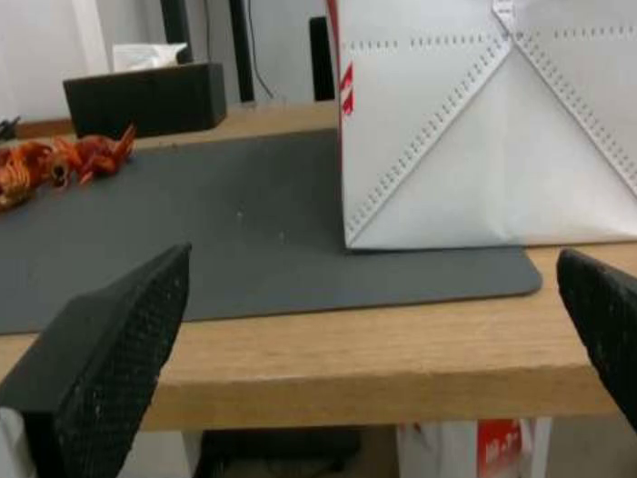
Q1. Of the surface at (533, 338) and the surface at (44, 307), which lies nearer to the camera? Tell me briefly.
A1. The surface at (533, 338), I think.

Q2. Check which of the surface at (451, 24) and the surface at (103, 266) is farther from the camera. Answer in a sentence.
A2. My answer is the surface at (103, 266).

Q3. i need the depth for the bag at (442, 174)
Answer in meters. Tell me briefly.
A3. Close to 0.264 meters.

